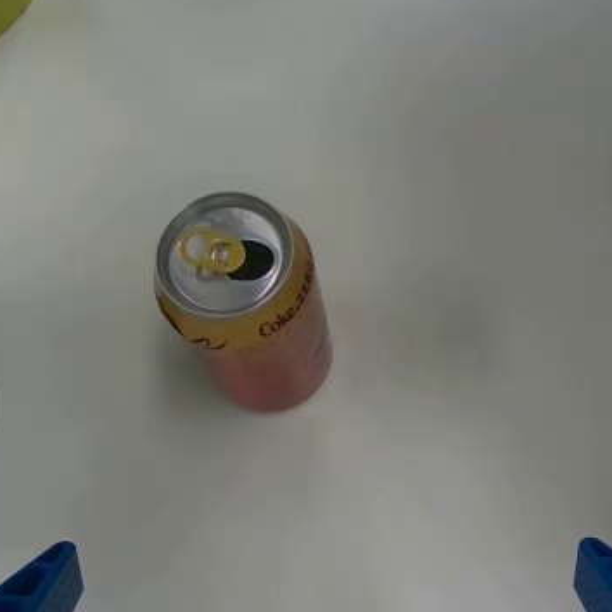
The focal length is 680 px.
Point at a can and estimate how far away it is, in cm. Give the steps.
Position in the image: (248, 287)
Opposite edges: (194, 345), (310, 252)
Apparent span = sqrt((310 - 194)**2 + (345 - 252)**2) = 149 px
Actual span ~ 5.9 cm
Distance from the camera = focal length * actual span / apparent span = 680 * 5.9 / 149 = 26.9 cm
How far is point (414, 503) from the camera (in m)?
0.345
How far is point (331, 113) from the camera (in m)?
0.426
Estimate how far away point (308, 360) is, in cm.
31.5
